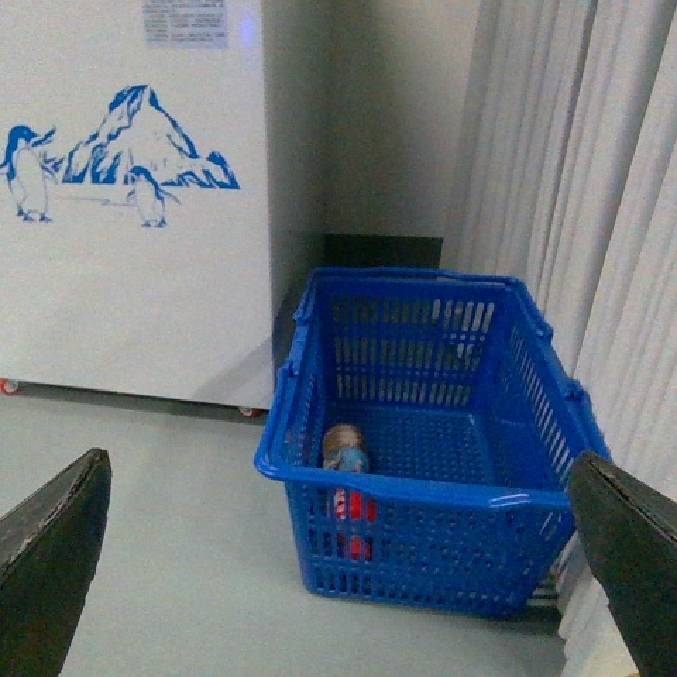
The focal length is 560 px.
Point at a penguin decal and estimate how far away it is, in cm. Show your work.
Position in the image: (24, 168)
Opposite edges: (18, 214), (27, 126)
Apparent size = sqrt((27 - 18)^2 + (214 - 126)^2) = 88 px
Real size: about 11.7 cm
Depth = focal length * real size / apparent size = 560 * 11.7 / 88 = 74.5 cm
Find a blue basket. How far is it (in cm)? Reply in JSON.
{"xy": [437, 360], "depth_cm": 85.6}
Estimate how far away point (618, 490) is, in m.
0.09
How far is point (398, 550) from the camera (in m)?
0.58
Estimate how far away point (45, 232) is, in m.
0.75
